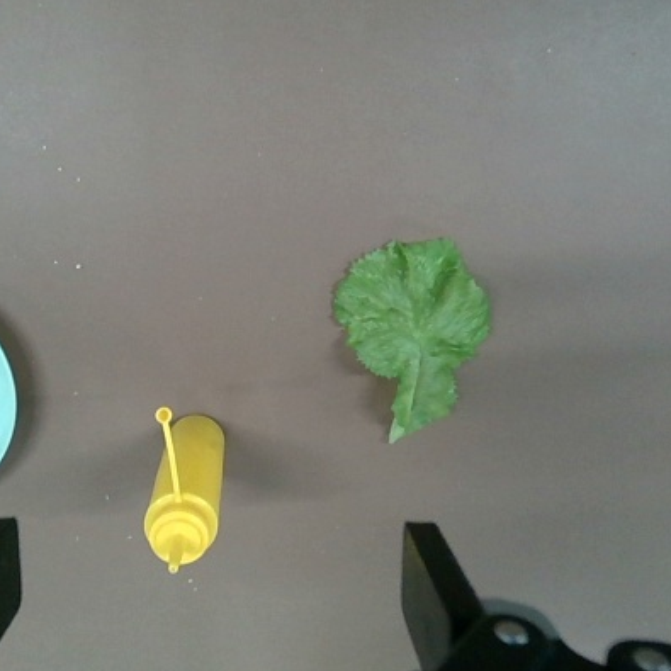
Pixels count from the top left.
From the wrist camera view, is the lettuce leaf seen at x=413, y=323 on the gripper's left side? Yes or no?
no
Forward distance along the gripper's axis, fingertips to the lettuce leaf seen at x=413, y=323?
36.5 cm
to reach the yellow squeeze bottle seen at x=184, y=491 do the jaws go right? Yes or no?
no
